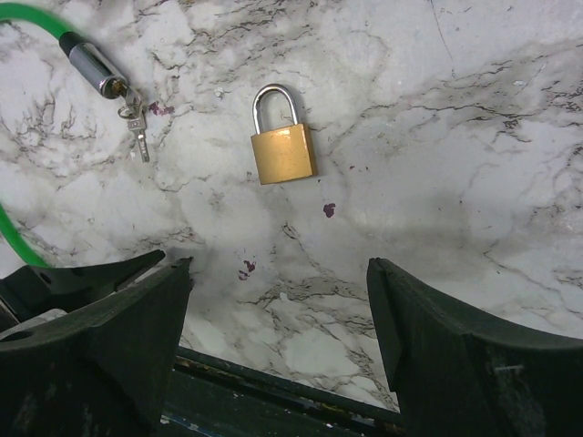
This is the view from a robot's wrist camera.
Which object has the greater depth, the point at (221, 420) or the point at (245, 30)?
Answer:
the point at (221, 420)
Pick the farther one: the point at (490, 270) or the point at (206, 70).
Answer:
the point at (206, 70)
I need the actual distance from the point at (369, 40) to the point at (206, 70), not the on-screen one.
Answer:
roughly 4 inches
Please give distance of the point at (490, 38) from the point at (221, 420).
Answer:
roughly 14 inches
What's the z-distance of the point at (414, 167) from the camera?
Answer:
roughly 8 inches
How far back from the lens is the point at (369, 40)?
Answer:
roughly 7 inches
At what distance from the camera does the point at (490, 38) appear?
Answer:
roughly 6 inches
